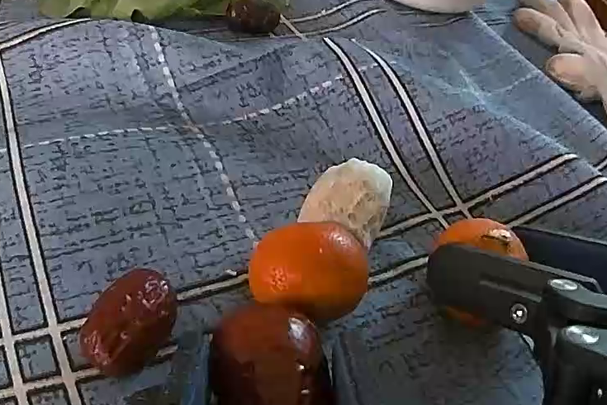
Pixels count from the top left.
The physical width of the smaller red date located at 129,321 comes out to 21mm.
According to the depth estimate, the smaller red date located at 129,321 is 124mm from the camera.
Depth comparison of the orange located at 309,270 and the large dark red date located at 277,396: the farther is the orange.
